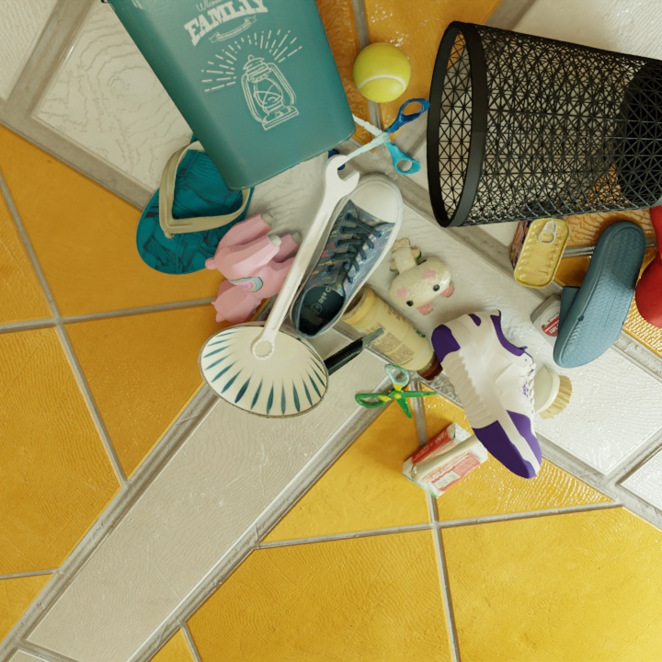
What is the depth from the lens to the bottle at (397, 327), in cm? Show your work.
Opposite edges: (351, 301), (438, 374)
Actual size parallel to the image plane ≈ 15.5 cm
Size in the image = sqrt((438 - 351)^2 + (374 - 301)^2) = 114 px
Focal length ≈ 840 px
Depth = focal length * actual size / size in the image = 840 * 15.5 / 114 = 114.2 cm
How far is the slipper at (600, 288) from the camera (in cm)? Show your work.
Opposite edges: (621, 220), (572, 368)
Actual size parallel to the image plane ≈ 20.8 cm
Size in the image = sqrt((621 - 572)^2 + (368 - 220)^2) = 156 px
Depth = focal length * actual size / size in the image = 840 * 20.8 / 156 = 112.0 cm
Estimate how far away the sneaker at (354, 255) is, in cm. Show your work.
Opposite edges: (390, 178), (305, 337)
Actual size parallel to the image plane ≈ 22.7 cm
Size in the image = sqrt((390 - 305)^2 + (337 - 178)^2) = 180 px
Depth = focal length * actual size / size in the image = 840 * 22.7 / 180 = 105.9 cm
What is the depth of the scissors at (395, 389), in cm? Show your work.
Opposite edges: (365, 407), (405, 369)
Actual size parallel to the image plane ≈ 8.1 cm
Size in the image = sqrt((405 - 365)^2 + (407 - 369)^2) = 55 px
Depth = focal length * actual size / size in the image = 840 * 8.1 / 55 = 123.7 cm
